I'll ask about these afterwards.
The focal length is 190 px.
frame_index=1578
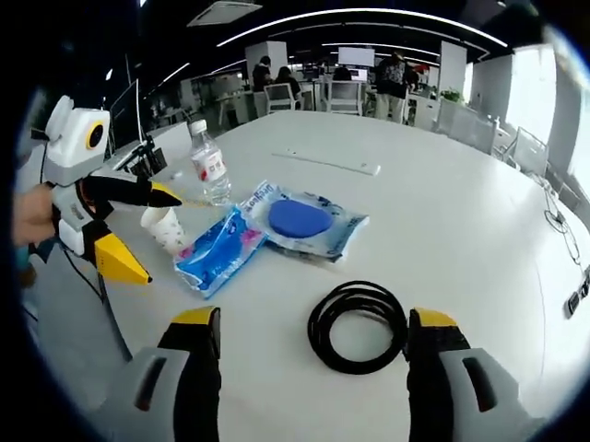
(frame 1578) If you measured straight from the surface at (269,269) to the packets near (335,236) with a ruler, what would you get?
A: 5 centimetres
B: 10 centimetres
B
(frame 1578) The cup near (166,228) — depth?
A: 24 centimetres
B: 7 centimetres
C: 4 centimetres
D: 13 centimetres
A
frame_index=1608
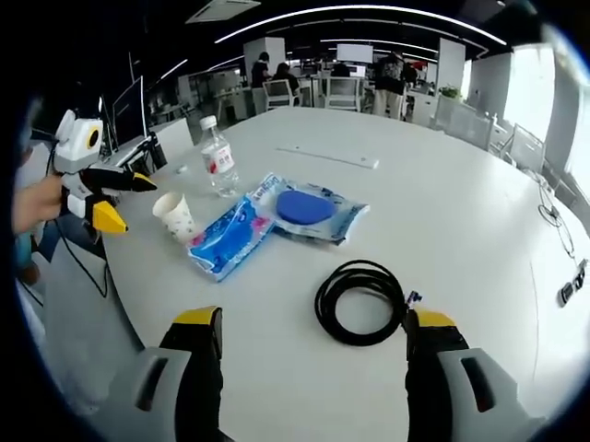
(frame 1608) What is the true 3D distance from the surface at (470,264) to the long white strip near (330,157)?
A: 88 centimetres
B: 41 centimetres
B
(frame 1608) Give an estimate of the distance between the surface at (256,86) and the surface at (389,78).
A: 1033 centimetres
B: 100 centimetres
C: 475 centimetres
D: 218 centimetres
D
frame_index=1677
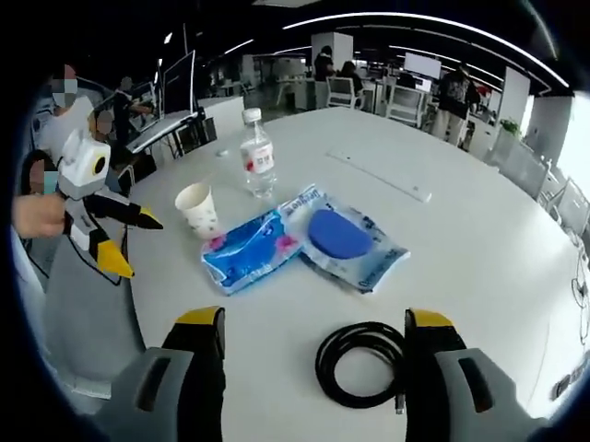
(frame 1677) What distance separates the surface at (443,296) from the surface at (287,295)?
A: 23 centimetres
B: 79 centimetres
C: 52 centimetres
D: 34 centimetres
A
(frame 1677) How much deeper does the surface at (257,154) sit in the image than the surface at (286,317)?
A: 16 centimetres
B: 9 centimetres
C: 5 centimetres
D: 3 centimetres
B
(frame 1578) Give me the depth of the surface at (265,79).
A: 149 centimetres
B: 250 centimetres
B
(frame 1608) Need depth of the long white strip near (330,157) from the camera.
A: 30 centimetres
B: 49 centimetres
B
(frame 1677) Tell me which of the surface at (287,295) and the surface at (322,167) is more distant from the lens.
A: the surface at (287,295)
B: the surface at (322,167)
B
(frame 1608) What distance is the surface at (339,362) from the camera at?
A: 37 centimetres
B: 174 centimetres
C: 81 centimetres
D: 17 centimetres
D
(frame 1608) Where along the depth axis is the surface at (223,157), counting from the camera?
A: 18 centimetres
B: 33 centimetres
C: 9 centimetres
B
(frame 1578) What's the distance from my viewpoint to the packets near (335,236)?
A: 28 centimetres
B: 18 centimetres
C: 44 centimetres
A
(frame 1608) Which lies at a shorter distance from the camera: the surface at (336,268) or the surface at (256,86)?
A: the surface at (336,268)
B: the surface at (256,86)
A
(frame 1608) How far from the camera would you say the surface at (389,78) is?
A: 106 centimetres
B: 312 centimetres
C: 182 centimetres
C
